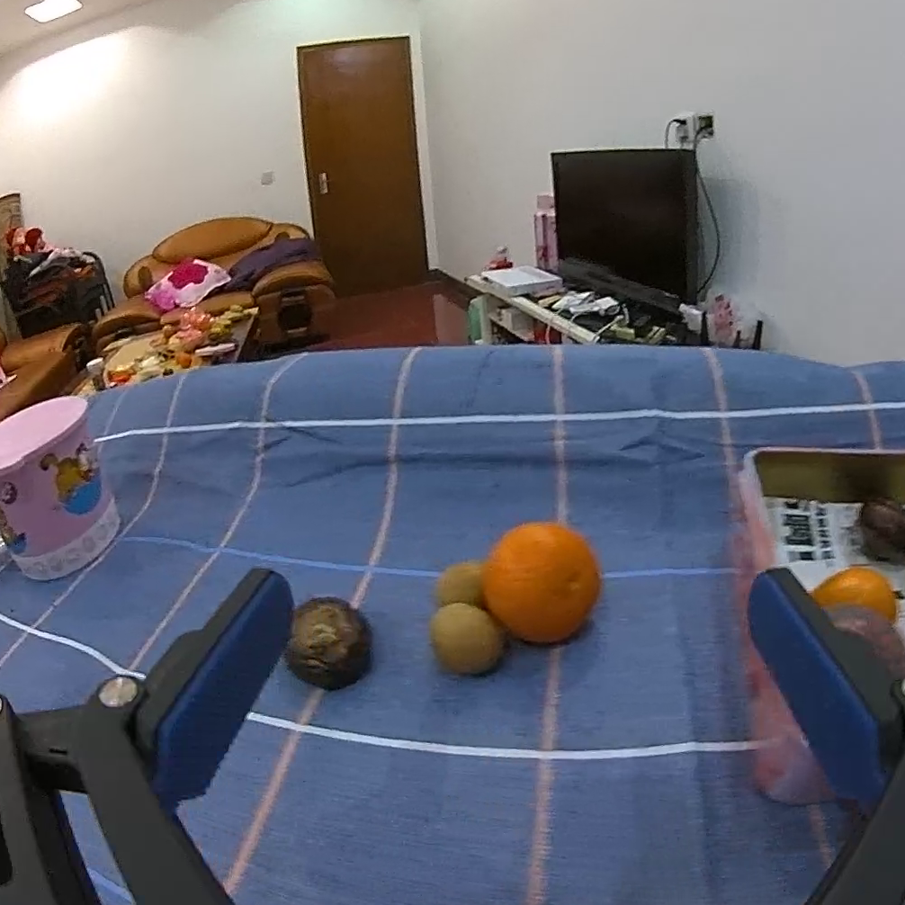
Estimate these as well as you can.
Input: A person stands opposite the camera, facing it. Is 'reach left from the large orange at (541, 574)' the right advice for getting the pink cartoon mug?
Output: no
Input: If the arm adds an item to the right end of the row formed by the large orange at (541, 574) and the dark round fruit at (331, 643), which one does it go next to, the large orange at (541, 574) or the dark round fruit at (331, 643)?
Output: the large orange
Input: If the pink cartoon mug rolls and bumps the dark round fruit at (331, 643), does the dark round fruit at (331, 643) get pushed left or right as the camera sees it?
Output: right
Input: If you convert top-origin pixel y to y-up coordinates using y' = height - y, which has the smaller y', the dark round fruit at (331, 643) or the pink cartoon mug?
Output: the dark round fruit
